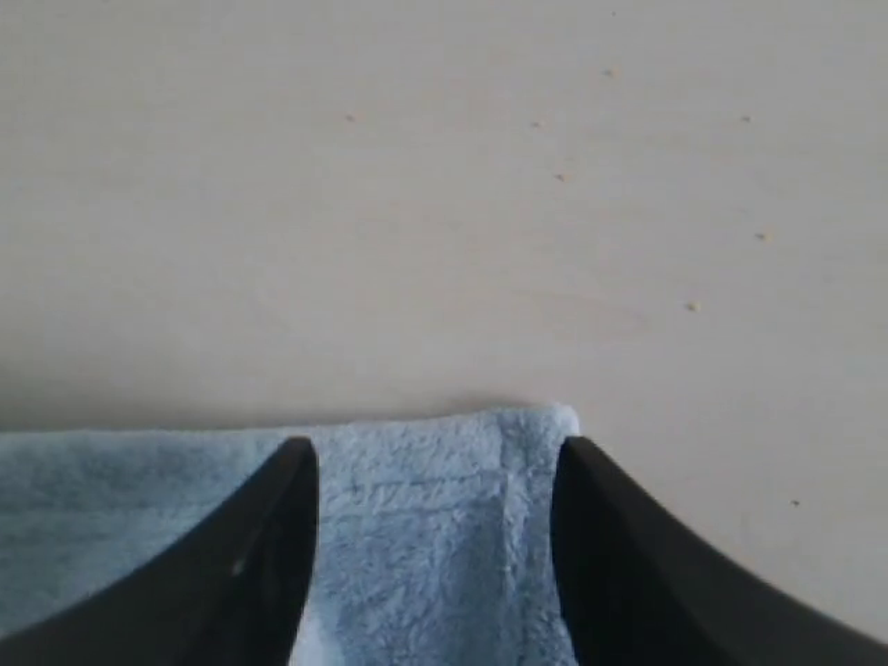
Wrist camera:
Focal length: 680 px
fingertip move to the towel located at (433, 565) (L/R, U/D, F/B): 0.1 cm left; 3.5 cm down; 2.0 cm forward
